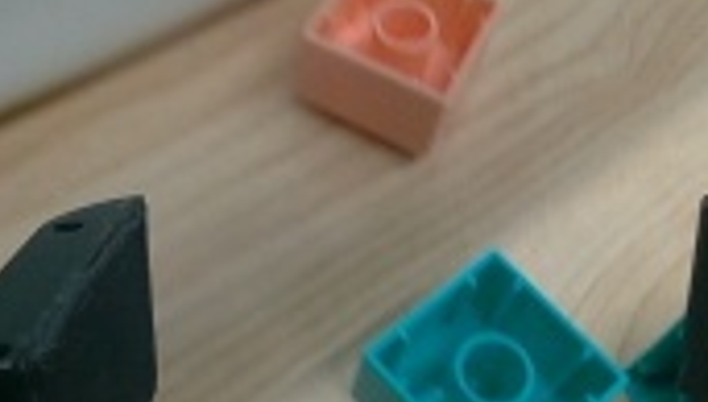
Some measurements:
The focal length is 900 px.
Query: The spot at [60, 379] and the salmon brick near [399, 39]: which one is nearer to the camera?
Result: The spot at [60, 379]
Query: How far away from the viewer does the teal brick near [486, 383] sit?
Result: 15.4 centimeters
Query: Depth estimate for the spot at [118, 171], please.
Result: 18.1 centimeters
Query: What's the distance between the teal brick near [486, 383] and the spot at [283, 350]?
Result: 3.8 centimeters
